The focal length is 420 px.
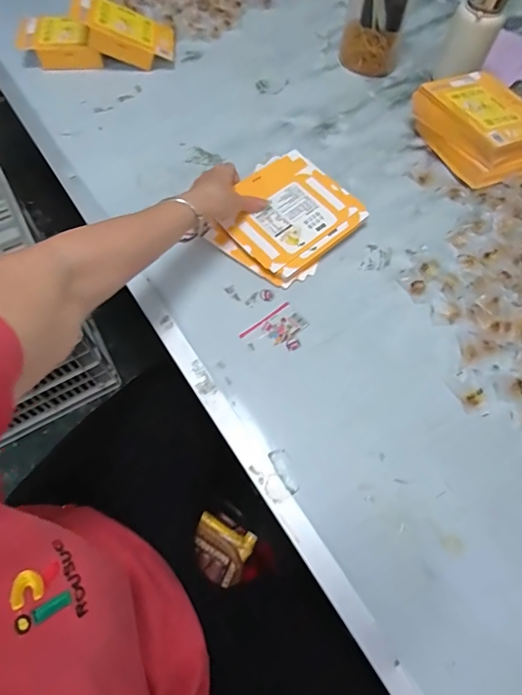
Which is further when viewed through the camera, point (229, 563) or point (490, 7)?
point (490, 7)

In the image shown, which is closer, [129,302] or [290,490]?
[290,490]

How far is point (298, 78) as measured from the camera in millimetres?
745

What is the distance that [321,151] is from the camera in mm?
665

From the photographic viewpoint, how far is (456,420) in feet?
1.594

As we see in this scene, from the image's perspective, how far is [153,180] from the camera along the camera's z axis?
632mm

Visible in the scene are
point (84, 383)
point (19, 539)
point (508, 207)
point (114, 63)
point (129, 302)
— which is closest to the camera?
point (19, 539)

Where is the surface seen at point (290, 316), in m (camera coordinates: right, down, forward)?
(0.037, -0.041, 0.536)

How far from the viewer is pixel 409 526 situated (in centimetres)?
44.4

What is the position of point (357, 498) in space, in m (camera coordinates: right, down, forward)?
(0.100, 0.155, 0.450)

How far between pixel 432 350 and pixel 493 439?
117 mm

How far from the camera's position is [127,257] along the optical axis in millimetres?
400

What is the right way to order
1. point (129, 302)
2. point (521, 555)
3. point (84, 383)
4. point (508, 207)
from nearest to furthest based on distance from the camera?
point (521, 555) < point (508, 207) < point (84, 383) < point (129, 302)

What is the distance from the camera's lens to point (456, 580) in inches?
16.77

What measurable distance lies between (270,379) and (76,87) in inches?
24.20

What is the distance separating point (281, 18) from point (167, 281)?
68.0 cm

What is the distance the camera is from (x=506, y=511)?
0.449m

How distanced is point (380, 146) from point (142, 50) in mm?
452

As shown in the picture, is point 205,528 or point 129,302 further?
point 129,302

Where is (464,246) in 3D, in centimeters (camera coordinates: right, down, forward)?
(28.7, -14.4, 58.2)

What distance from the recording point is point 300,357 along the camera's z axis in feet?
1.690

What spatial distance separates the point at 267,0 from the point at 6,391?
0.969m

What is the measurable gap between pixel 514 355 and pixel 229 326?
13.80 inches
